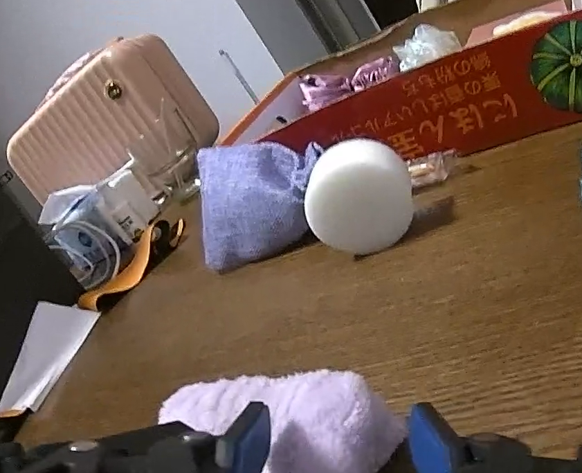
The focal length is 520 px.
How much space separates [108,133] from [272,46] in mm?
2385

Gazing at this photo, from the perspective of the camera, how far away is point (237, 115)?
10.259 ft

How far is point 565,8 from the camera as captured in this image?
0.39m

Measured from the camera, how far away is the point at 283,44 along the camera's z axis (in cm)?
301.7

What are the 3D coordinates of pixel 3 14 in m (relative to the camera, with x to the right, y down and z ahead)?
(-2.115, -1.659, 3.095)

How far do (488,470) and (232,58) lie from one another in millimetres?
3056

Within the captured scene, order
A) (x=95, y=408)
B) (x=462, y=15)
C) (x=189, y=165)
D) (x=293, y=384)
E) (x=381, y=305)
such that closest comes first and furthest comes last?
(x=293, y=384) → (x=381, y=305) → (x=95, y=408) → (x=462, y=15) → (x=189, y=165)

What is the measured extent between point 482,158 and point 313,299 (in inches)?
5.52

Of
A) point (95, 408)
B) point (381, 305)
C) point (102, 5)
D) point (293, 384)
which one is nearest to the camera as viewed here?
point (293, 384)

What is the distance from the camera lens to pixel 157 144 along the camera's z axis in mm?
679

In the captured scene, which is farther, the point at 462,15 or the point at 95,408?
the point at 462,15

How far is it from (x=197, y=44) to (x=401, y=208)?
9.624 feet

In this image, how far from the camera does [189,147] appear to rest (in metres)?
0.68

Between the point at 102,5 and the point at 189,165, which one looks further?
the point at 102,5

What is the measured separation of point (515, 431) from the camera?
0.489 ft

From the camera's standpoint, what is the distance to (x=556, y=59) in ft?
0.86

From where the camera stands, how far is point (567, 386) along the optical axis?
151 millimetres

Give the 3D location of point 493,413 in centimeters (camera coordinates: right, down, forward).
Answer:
(7.0, 6.1, 16.1)

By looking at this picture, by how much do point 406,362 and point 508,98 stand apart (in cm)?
18.1

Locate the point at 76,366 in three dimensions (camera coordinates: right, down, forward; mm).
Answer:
(-201, 114, 437)

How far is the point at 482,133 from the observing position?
31.0 centimetres

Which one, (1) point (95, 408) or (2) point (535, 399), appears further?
(1) point (95, 408)

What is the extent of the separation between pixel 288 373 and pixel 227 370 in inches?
1.93
